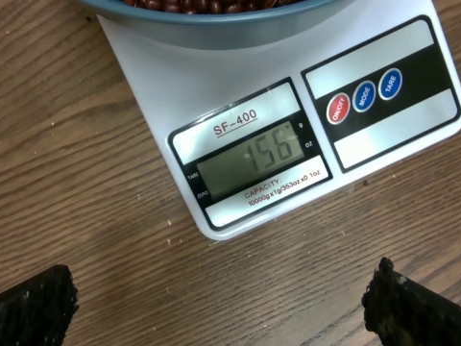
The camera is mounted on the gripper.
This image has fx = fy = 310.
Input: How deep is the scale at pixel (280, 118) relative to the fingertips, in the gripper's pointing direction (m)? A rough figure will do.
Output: About 0.08 m.
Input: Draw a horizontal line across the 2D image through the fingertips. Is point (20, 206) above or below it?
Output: In the 2D image, point (20, 206) is above the fingertips.
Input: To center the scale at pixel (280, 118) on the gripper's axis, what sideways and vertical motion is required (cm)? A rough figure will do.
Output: It's 3 cm to the right and 3 cm up in the gripper's frame.
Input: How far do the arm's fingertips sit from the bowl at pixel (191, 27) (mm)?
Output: Something like 73 mm.
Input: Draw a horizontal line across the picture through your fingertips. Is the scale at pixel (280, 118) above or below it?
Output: The scale at pixel (280, 118) appears above the fingertips in the picture.
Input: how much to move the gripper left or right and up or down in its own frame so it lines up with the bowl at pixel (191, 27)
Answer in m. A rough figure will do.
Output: In the end effector's frame, pointing the fingers straight at the bowl at pixel (191, 27) calls for a shift of 0.01 m to the left and 0.07 m up.
